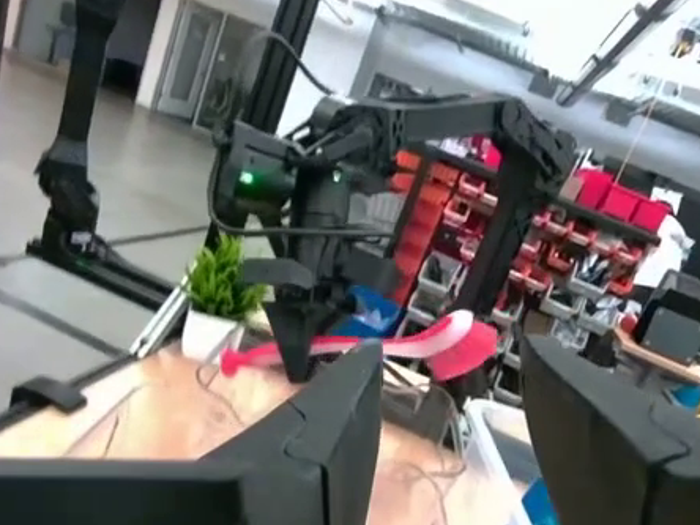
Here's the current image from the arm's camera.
**Question:** dist point <569, 314> to point <409, 405> in mm? Format: JSON
**Answer:** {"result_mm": 1552}

**Question:** Any idea how far point <551, 390> is from point <685, 360> in mm? Format: JSON
**Answer:** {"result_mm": 2339}

**Question:** I need to know which of point <569, 314> and point <551, 390> is farther from the camera. Format: JSON
**Answer:** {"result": "point <569, 314>"}

**Question:** Taking depth into account, what's the distance between point <70, 175> and point <569, 506> in mm? Format: JSON
**Answer:** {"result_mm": 786}

**Question:** what is distance of point <70, 175> to the camera
Report lengths in mm. Format: JSON
**Answer:** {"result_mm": 726}

**Question:** How far away does point <569, 506> sit from the point where this was shot in mm? Format: JSON
**Answer:** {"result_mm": 77}

**Question:** what is distance of point <685, 360> to the camera
Report lengths in mm. Format: JSON
**Answer:** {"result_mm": 1955}

**Question:** Could you estimate how far point <24, 194> is from the camera in mm? Format: JSON
**Answer:** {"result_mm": 3145}

